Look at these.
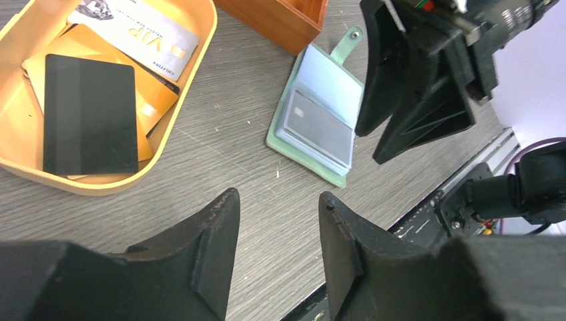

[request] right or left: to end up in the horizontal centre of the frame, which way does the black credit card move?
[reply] right
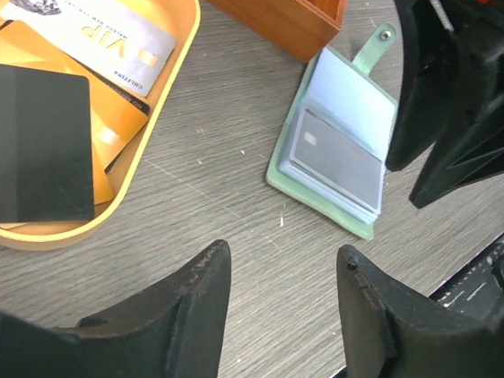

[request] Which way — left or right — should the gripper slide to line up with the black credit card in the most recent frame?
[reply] left
